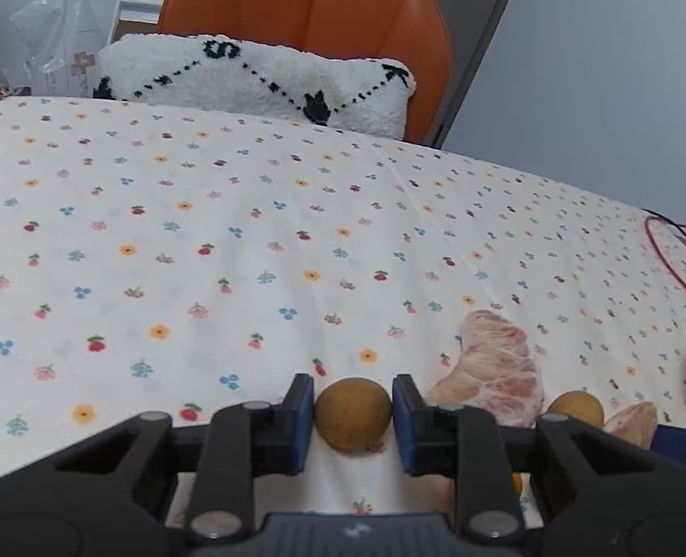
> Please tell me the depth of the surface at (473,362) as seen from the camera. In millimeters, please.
200 millimetres
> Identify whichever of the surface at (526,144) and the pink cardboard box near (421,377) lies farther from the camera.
no pink cardboard box visible
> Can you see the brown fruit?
yes
